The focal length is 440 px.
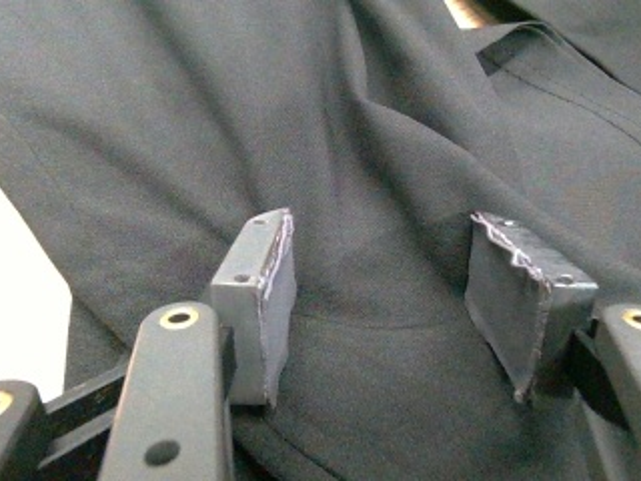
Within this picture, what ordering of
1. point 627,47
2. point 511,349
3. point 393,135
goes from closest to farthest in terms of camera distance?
point 511,349 → point 393,135 → point 627,47

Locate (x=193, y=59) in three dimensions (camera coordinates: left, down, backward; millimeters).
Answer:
(34, -49, -120)

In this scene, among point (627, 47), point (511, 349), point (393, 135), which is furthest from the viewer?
point (627, 47)

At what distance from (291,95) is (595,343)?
96 millimetres

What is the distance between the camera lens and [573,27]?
199mm

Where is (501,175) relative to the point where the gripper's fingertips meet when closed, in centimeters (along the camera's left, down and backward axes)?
(-4.2, -2.2, -2.1)

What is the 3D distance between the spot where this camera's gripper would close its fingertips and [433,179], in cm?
2.3

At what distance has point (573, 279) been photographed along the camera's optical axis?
0.071 m

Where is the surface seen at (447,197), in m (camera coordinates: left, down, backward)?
(-0.033, -0.011, -0.110)

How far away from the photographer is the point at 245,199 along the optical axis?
106 mm

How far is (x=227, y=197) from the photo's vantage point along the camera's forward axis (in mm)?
104

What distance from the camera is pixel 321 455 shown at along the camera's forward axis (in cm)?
8.8

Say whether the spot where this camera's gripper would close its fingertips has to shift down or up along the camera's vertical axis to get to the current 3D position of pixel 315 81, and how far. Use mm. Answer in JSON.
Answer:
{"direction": "up", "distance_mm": 50}

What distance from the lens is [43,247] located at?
0.302 feet

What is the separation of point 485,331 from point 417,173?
1.69 inches

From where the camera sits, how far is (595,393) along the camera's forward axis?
6.6 centimetres

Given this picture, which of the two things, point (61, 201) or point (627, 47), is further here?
point (627, 47)

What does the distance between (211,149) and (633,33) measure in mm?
216

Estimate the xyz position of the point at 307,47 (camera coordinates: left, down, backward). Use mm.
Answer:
(4, -63, -141)

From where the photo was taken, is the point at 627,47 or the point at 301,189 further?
the point at 627,47

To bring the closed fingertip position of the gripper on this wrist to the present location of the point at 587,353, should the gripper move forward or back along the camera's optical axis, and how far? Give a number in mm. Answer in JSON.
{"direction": "back", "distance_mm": 43}

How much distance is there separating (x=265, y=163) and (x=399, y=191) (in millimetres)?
35

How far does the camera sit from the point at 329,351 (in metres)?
0.097

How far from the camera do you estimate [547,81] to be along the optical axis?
18.3 centimetres

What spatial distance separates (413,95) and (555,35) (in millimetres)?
105

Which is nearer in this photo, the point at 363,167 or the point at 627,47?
the point at 363,167
